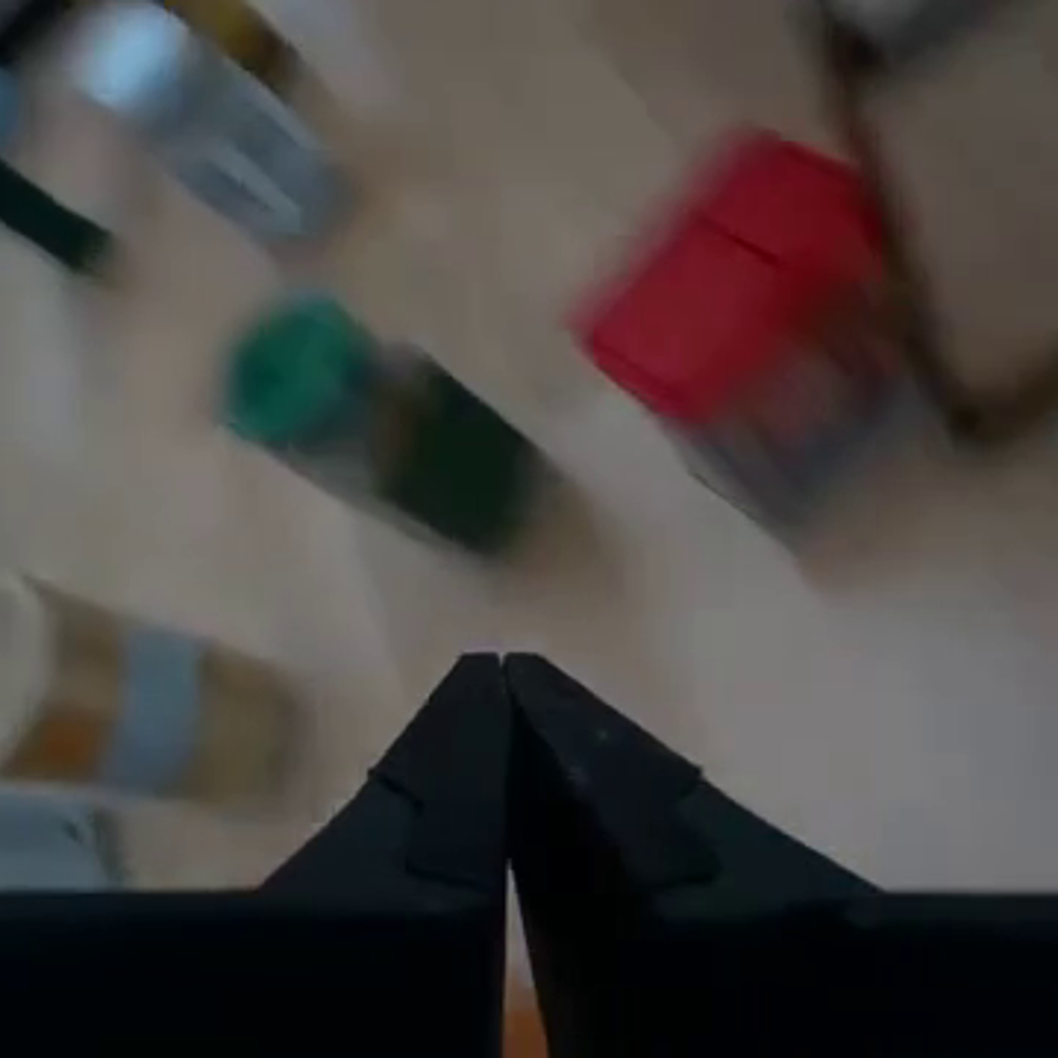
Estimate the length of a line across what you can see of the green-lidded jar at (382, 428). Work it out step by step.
Actual size ≈ 4.5 cm
Endpoints: (342, 495), (426, 356)
Apparent size = sqrt((426 - 342)^2 + (495 - 356)^2) = 162 px
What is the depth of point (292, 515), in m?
0.381
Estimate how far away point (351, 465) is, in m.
0.253
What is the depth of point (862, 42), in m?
0.303
